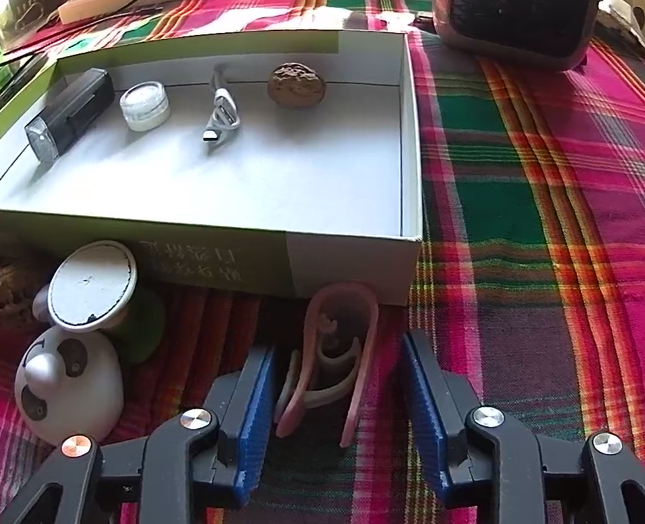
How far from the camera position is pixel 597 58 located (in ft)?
0.87

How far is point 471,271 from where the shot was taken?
0.14m

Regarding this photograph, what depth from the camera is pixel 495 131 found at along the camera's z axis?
195mm

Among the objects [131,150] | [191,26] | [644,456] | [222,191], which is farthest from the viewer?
[191,26]

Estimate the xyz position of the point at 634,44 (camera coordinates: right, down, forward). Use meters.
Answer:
(0.323, -0.221, 0.283)

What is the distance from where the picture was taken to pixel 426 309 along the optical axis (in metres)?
0.14

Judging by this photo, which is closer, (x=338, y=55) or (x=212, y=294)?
(x=212, y=294)

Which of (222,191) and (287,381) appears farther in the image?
(222,191)

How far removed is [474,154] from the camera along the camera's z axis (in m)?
0.18

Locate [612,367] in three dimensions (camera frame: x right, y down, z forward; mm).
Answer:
(104, 40, 116)

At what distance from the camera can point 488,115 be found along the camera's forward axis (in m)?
0.20

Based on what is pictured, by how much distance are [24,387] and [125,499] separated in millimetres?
69

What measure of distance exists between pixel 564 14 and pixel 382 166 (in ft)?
0.56

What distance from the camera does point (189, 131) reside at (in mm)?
201

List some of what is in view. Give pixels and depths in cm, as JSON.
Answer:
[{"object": "pink clip", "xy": [333, 358], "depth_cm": 12.0}]

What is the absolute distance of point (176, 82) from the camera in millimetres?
228

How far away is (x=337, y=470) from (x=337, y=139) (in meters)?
0.14

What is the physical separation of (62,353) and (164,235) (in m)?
0.05
